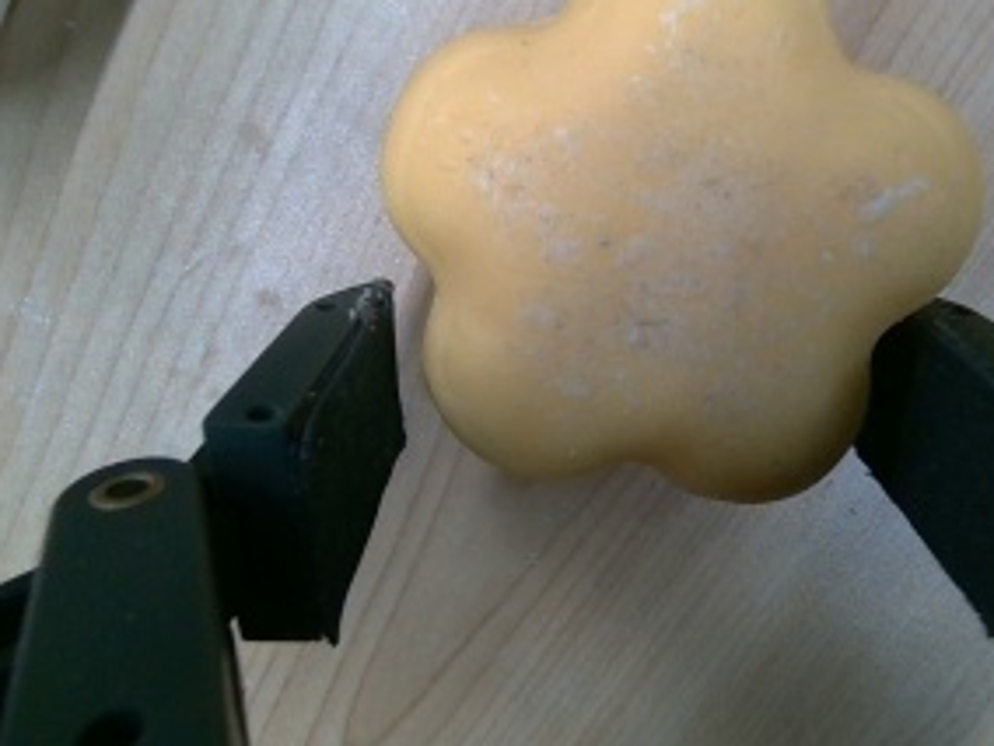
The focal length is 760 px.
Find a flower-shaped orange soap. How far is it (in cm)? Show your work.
Location: (684, 197)
Opposite edges: (474, 36), (855, 427)
Apparent size = sqrt((855 - 474)**2 + (427 - 36)**2) = 546 px
True size ~ 5.4 cm
Depth = focal length * true size / apparent size = 760 * 5.4 / 546 = 7.5 cm
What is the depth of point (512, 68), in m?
0.069
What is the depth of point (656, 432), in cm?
7.5
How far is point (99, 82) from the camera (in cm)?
10.6
